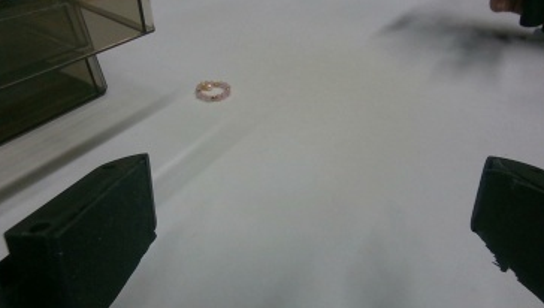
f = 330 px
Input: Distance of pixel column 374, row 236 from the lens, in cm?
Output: approximately 16.4 cm
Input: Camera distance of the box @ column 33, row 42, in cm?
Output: approximately 14.0 cm
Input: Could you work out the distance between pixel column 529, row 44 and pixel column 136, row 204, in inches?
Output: approximately 17.6 in
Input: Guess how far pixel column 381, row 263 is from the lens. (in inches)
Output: approximately 6.0 in
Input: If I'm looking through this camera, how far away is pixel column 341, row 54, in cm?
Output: approximately 32.0 cm
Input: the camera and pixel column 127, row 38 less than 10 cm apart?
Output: no
